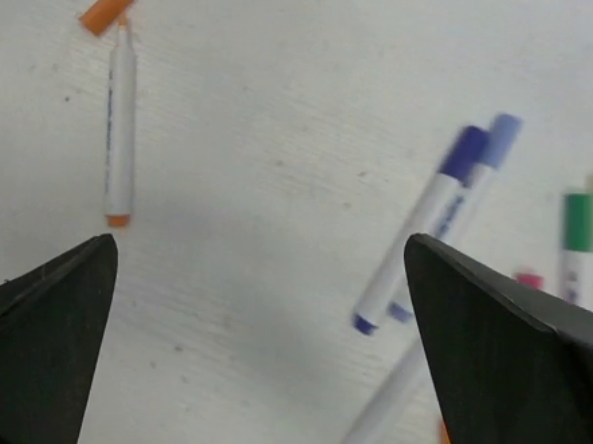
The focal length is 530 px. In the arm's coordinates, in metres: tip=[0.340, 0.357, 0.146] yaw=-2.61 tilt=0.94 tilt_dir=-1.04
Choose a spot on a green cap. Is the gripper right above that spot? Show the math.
Green cap: pixel (577, 204)
Spot straight below the gripper: (260, 212)
Offset right in the picture ≈ 0.169 m
Offset up in the picture ≈ 0.004 m
Picture right, in the arm's axes = (cos(yaw), sin(yaw)) = (cos(-2.61), sin(-2.61)) = (-0.862, -0.507)
Picture up, in the arm's axes = (-sin(yaw), cos(yaw)) = (0.507, -0.862)
Move = offset right × picture right + offset up × picture up = 0.169 × (-0.862, -0.507) + 0.004 × (0.507, -0.862) = (-0.144, -0.089) m
New position = tip + move = (0.340, 0.357) + (-0.144, -0.089) = (0.196, 0.268) m
Distance to move = √((-0.144)² + (-0.089)²) = 0.169 m
Lined up (within 0.02 m)? 0.169 ≥ 0.02, so no
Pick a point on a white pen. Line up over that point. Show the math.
White pen: pixel (124, 61)
Spot straight below the gripper: (260, 212)
Offset right in the picture ≈ -0.072 m
Offset up in the picture ≈ 0.079 m
Picture right, in the arm's axes = (cos(yaw), sin(yaw)) = (cos(-2.61), sin(-2.61)) = (-0.862, -0.507)
Picture up, in the arm's axes = (-sin(yaw), cos(yaw)) = (0.507, -0.862)
Move = offset right × picture right + offset up × picture up = -0.072 × (-0.862, -0.507) + 0.079 × (0.507, -0.862) = (0.102, -0.032) m
New position = tip + move = (0.340, 0.357) + (0.102, -0.032) = (0.442, 0.325) m
Distance to move = √(0.102² + (-0.032)²) = 0.107 m
Lined up before moving (within 0.02 m)? 0.107 ≥ 0.02, so no
